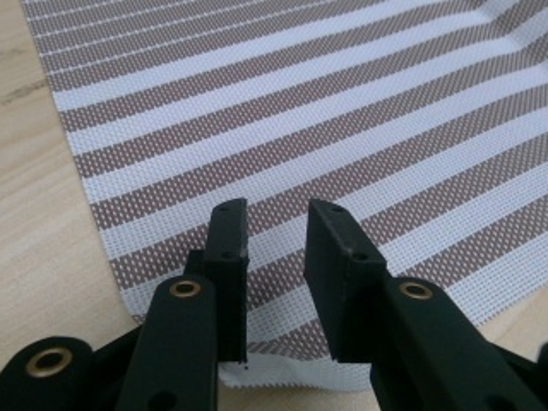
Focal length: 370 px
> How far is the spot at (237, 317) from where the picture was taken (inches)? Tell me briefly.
3.0 in or so.
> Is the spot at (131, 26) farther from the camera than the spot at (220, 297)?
Yes
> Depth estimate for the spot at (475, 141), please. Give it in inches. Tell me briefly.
6.6 in, roughly.
